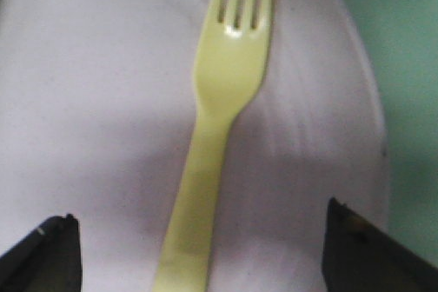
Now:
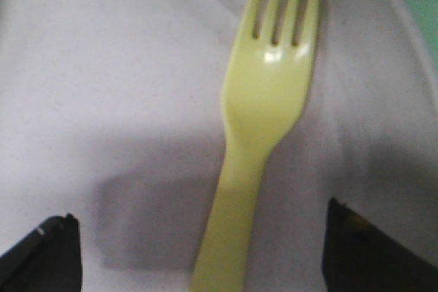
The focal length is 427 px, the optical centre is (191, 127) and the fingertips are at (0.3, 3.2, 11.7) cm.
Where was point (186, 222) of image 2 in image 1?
[163, 183]
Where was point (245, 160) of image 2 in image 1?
[212, 127]
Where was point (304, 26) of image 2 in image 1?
[261, 12]
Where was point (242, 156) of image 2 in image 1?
[210, 124]
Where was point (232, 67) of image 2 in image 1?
[201, 47]
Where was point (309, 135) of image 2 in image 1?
[267, 104]
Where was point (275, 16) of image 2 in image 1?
[237, 3]
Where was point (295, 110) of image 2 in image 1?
[254, 84]
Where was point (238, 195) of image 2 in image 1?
[207, 157]
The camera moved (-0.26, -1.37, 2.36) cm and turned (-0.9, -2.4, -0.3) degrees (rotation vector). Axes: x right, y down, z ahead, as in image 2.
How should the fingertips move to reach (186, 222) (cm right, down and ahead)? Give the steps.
Match in image 1: (163, 183)
Lens distortion: small
Corrected for the turn = (163, 183) rotated by (0.9, 2.4, 0.3) degrees = (181, 176)
Shift in y = 176 - 222 = -46 px
Pixels from centre = 176 - 127 = 49 px
Depth = (focal length × move down - pixels from centre × move ahead) / shift = (427 × (-1.37) - 49 × 2.36) / (-46) = (-584.99 - 115.64) / (-46) = -700.63 / (-46) = 15.2 cm
Right of the camera = (x - centre x) × depth / focal length = (186 - 191) × 15.2 / 427 = -0.2 cm
Down from the camera = (y - centre y) × depth / focal length = (222 - 127) × 15.2 / 427 = 3.4 cm
Offset = (right, down, depth) - fingertips = (-0.2, 3.4, 15.2) - (0.3, 3.2, 11.7) = (-0.5, 0.2, 3.5) cm
Between the fingers? no
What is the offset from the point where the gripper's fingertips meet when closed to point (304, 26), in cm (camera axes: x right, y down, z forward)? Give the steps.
Match in image 1: (261, 12)
Lens distortion: small
Corrected for the turn = (261, 12) rotated by (0.9, 2.4, 0.3) degrees = (280, 4)
Shift in x = 280 - 304 = -24 px
Pixels from centre = 280 - 191 = 89 px
Depth = (focal length × move right - pixels from centre × move ahead) / shift = (427 × (-0.26) - 89 × 2.36) / (-24) = (-111.02 - 210.04) / (-24) = -321.06 / (-24) = 13.4 cm
Right of the camera = (x - centre x) × depth / focal length = (304 - 191) × 13.4 / 427 = 3.5 cm
Down from the camera = (y - centre y) × depth / focal length = (26 - 127) × 13.4 / 427 = -3.2 cm
Offset = (right, down, depth) - fingertips = (3.5, -3.2, 13.4) - (0.3, 3.2, 11.7) = (3.2, -6.4, 1.7) cm
Between the fingers? no
